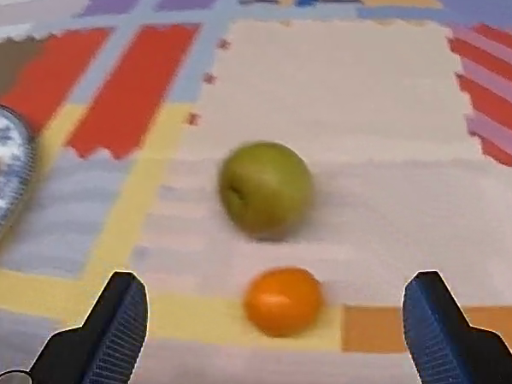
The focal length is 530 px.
Going from the top of the image toward the bottom, which do you get to later: the apple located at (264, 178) or the small round orange located at (283, 301)?
the small round orange

If a gradient fades the image to black at its bottom edge, which of the apple or the small round orange located at (283, 301) would be dimmed more?
the small round orange

